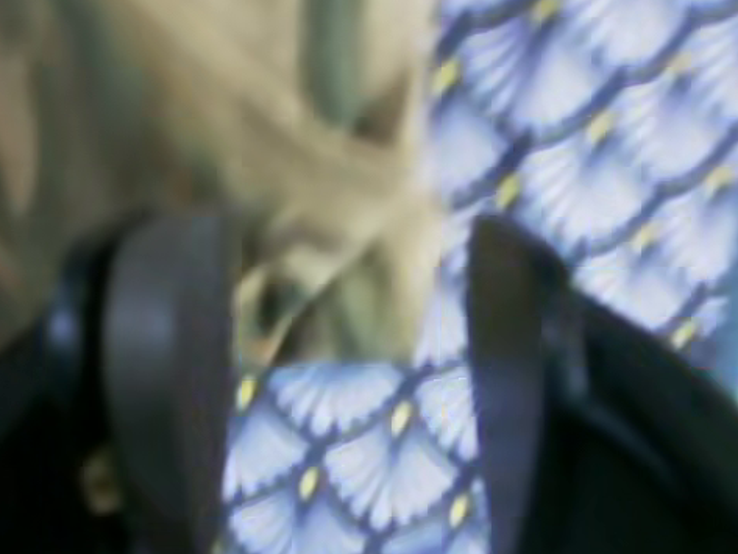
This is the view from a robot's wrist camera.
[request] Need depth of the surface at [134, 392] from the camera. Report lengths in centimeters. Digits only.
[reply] 8.0
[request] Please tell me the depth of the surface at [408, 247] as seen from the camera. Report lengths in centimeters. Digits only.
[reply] 19.0
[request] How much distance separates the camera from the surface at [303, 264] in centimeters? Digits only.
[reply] 17.7
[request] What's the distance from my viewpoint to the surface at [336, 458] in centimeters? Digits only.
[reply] 20.0
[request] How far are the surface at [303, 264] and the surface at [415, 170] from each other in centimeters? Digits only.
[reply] 3.3
